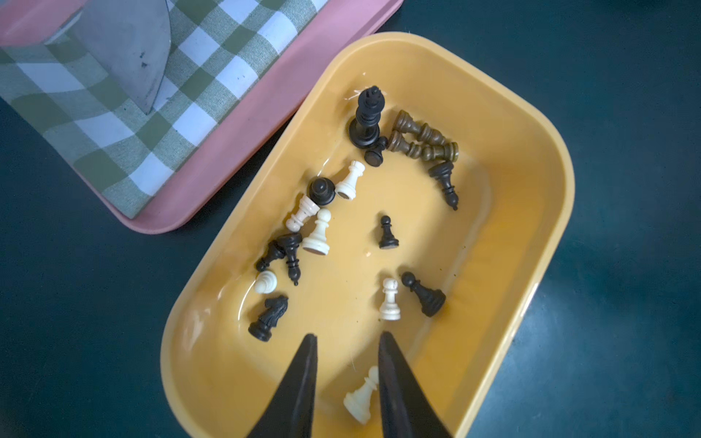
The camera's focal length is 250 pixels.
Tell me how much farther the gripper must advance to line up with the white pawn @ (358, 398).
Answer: Around 4 cm to go.
